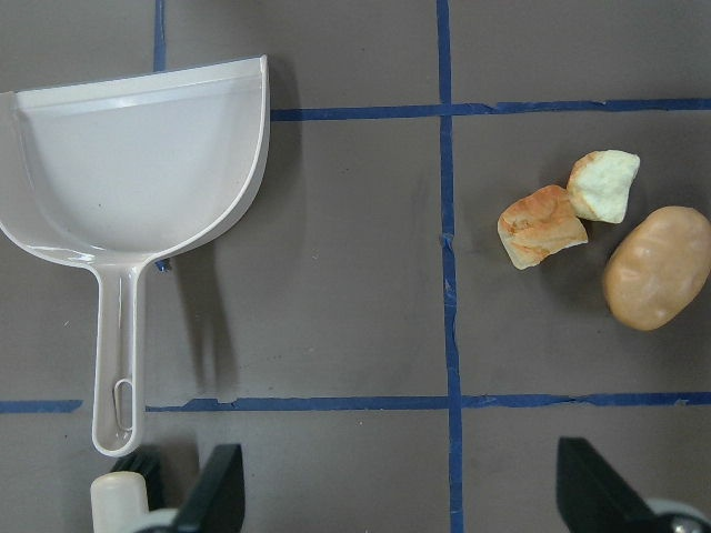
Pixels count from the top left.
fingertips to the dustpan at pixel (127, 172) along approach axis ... 27.6 centimetres
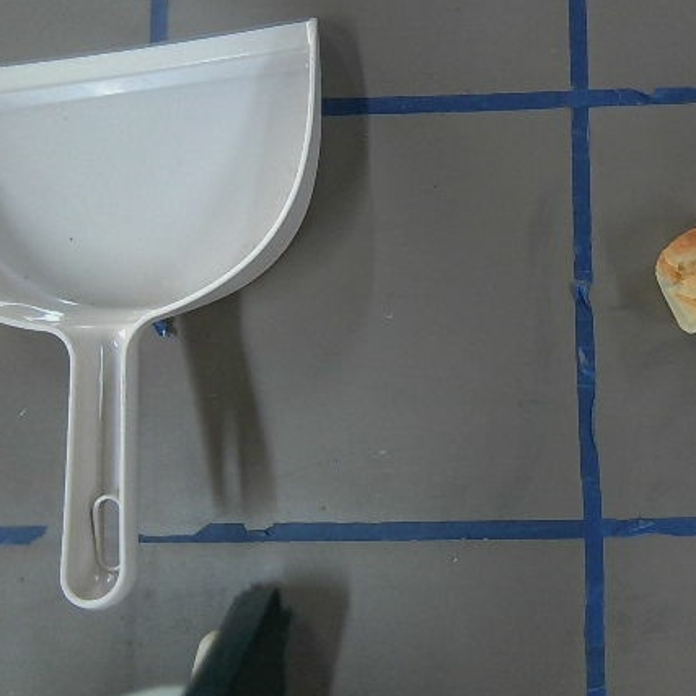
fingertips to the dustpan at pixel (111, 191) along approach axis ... 27.5 centimetres
